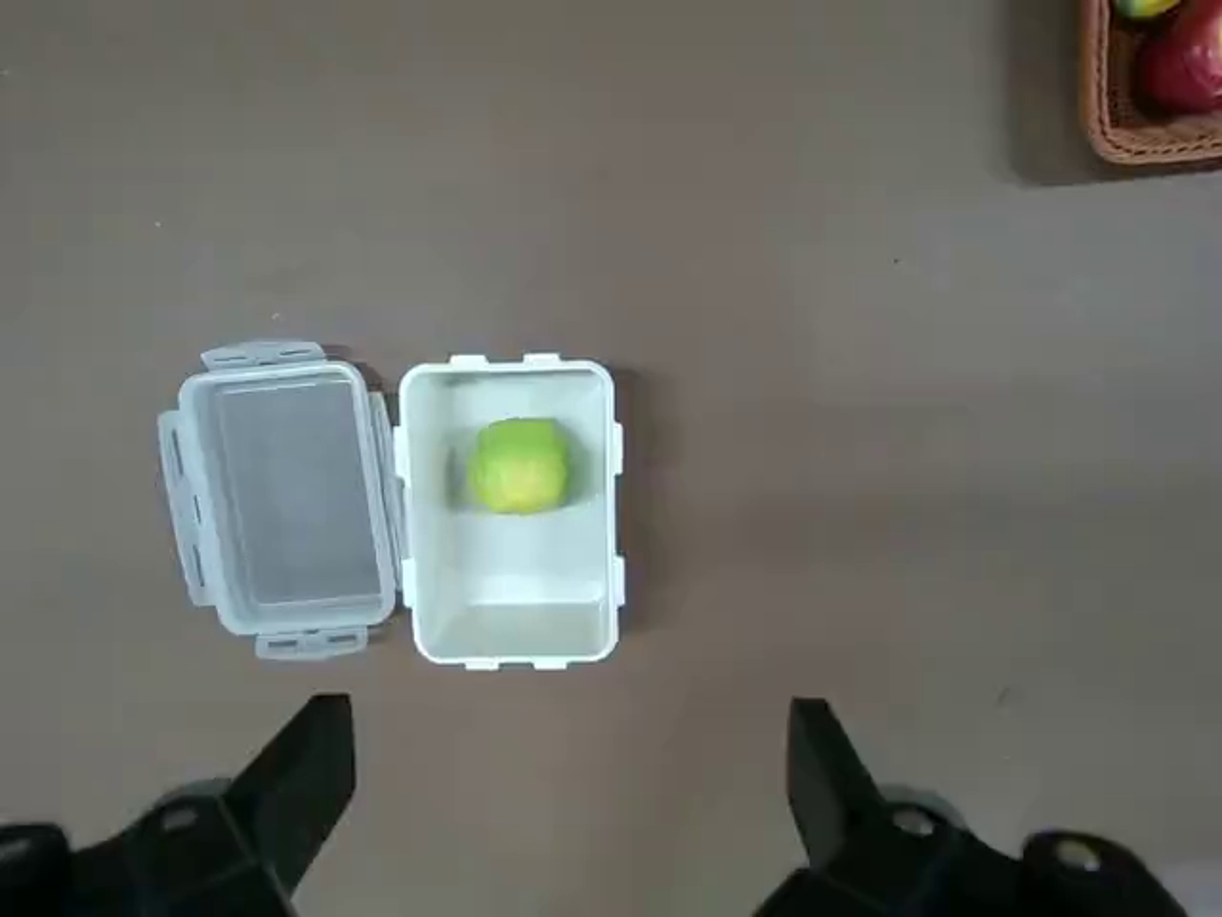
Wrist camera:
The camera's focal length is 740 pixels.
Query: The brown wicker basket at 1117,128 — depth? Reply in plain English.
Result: Roughly 0.574 m from the viewpoint.
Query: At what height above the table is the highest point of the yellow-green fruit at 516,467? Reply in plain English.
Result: Its top is 0.099 m up.
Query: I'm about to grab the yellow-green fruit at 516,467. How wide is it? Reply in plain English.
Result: Roughly 0.077 m.
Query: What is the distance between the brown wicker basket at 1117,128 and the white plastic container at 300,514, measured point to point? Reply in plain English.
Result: Roughly 0.733 m.
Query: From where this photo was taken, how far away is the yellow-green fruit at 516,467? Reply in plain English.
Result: The depth is 0.528 m.
